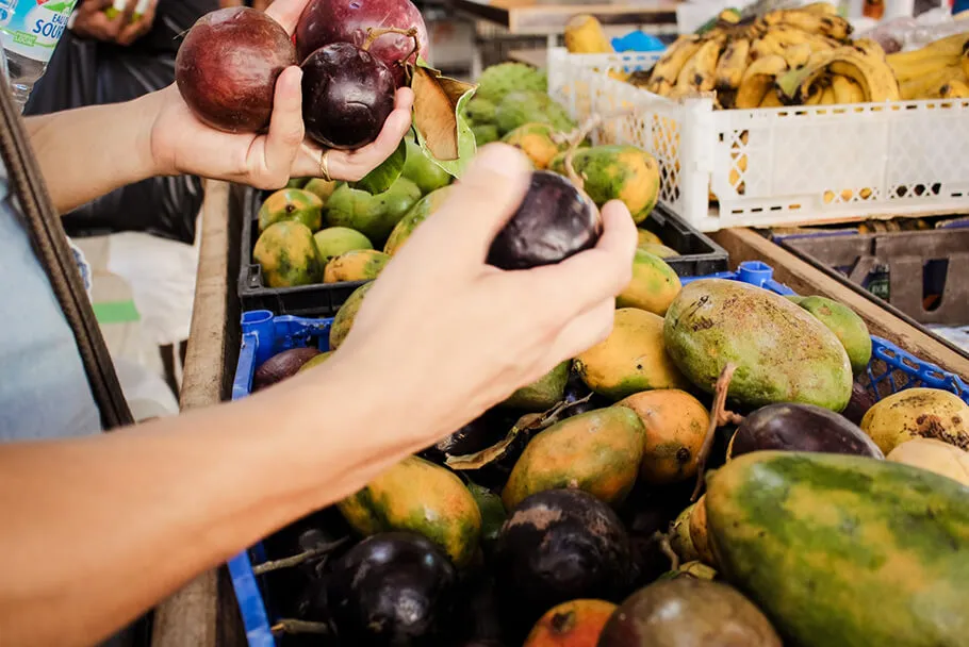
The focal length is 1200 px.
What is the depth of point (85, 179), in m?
0.954
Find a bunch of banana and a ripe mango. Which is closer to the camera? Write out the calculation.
Bunch of banana: at (848, 73), depth ≈ 138.2 cm
Ripe mango: at (755, 345), depth ≈ 85.9 cm
Compare the depths: 85.9 < 138.2
Closer to the camera: ripe mango
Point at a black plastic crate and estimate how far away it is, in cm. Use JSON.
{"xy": [337, 295], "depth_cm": 110.7}
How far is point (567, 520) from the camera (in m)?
0.735
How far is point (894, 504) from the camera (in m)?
0.652
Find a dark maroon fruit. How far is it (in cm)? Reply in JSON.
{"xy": [800, 432], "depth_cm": 73.9}
